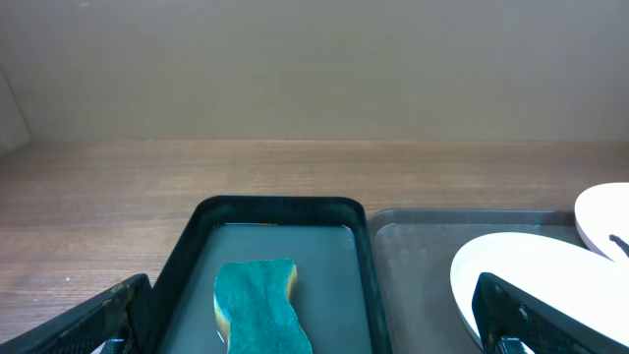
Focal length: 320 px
In the wrist camera image, what side-to-side and up-down translation aligns the tool tip with the green sponge (centimeters)? -> 3.9 cm to the left and 13.1 cm down, then it's aligned.
Work out how far the gripper fingertips are from the black tray near x=420, y=236. (Unit: centimeters) -> My estimate: 30.6 cm.
From the fingertips, how far forward (along the gripper axis) is the green sponge (centimeters)? -> Still 9.0 cm.
